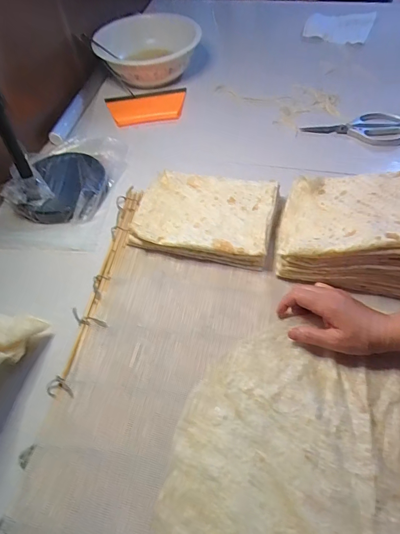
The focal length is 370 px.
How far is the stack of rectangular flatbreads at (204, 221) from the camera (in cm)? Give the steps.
Opposite edges: (139, 202), (272, 227)
Physical size ≈ 22.7 cm
Size in the image = √((272 − 139)² + (227 − 202)²) = 135 px
Distance from the camera = focal length × physical size ÷ size in the image = 370 × 22.7 ÷ 135 = 62.2 cm
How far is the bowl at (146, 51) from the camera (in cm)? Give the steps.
Opposite edges: (91, 43), (198, 43)
Physical size ≈ 26.7 cm
Size in the image = 198 − 91 = 107 px
Distance from the camera = focal length × physical size ÷ size in the image = 370 × 26.7 ÷ 107 = 92.3 cm
